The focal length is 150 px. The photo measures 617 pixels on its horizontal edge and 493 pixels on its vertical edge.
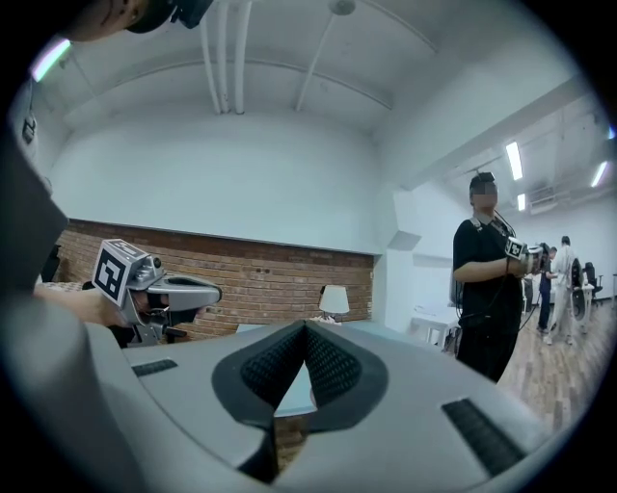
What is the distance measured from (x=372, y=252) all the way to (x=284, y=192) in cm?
93.0

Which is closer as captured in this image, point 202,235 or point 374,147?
point 202,235

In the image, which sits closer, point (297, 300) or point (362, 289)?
point (297, 300)

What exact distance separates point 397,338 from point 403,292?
0.555 metres

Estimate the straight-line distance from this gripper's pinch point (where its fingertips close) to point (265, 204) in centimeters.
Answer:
105.2

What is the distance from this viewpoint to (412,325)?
118.5cm

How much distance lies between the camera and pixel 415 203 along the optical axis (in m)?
1.277

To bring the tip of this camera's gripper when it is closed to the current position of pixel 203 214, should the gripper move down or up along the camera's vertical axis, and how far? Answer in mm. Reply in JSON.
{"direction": "up", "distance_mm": 270}

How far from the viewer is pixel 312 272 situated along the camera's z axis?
1.209 meters

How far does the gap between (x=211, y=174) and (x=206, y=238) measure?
1.652ft

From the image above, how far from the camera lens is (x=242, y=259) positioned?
1.058 m

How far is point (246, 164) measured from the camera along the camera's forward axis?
104.5 cm

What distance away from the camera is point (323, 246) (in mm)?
1129

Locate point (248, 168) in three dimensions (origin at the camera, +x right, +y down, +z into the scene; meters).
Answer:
(-0.491, -0.610, 1.044)

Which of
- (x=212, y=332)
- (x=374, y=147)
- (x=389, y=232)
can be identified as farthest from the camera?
(x=374, y=147)

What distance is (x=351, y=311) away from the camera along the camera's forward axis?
1254mm

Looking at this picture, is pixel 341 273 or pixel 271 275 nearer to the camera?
pixel 271 275

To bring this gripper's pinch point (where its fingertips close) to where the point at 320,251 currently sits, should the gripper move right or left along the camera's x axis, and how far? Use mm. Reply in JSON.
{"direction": "right", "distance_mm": 106}

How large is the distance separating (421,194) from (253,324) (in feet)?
8.348

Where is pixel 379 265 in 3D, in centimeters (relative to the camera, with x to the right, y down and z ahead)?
(68.0, 20.3, 132.0)

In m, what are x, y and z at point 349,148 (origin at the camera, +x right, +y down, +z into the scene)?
(0.444, -1.058, 1.404)

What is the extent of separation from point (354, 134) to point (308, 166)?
35.30 inches

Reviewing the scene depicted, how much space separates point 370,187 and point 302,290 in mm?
1220

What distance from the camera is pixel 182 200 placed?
859 mm

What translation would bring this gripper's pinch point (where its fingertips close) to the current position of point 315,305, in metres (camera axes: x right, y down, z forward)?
(0.062, 0.465, 1.062)

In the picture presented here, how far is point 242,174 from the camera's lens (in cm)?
102.4

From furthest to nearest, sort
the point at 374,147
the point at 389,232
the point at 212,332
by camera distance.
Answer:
the point at 374,147
the point at 389,232
the point at 212,332
